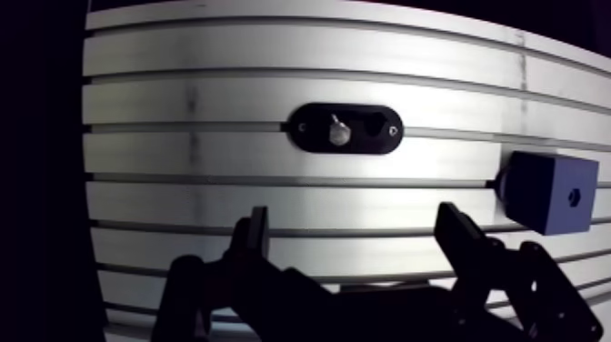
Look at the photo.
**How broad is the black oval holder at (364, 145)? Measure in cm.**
Roughly 4.5 cm.

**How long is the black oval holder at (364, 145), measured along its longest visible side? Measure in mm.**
Estimated 114 mm.

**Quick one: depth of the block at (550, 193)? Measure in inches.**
It's 10.2 in away.

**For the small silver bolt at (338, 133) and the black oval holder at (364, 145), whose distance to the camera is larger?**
The black oval holder is the farther one.

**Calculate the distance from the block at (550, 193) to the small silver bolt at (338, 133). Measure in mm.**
~211 mm

